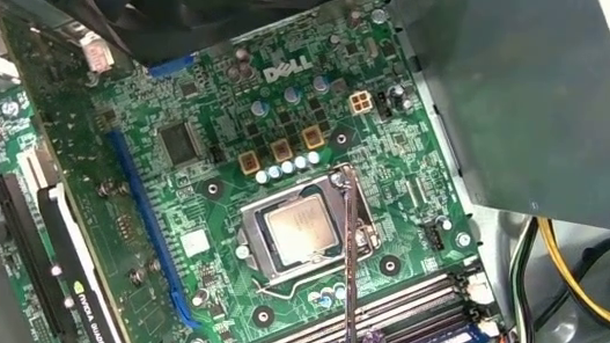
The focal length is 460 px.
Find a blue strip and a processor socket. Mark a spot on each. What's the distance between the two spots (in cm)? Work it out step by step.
Blue strip: pixel (115, 136), depth: about 23.8 cm
Processor socket: pixel (293, 228), depth: about 24.7 cm
Difference across the image: about 10.5 cm
Depth difference = 24.7 - 23.8 = 0.9 cm
Distance = sqrt(difference across the image^2 + depth difference^2) = sqrt(10.5^2 + 0.9^2) = 10.5 cm
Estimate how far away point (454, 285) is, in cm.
25.1
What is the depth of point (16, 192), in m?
0.239
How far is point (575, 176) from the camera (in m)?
0.155
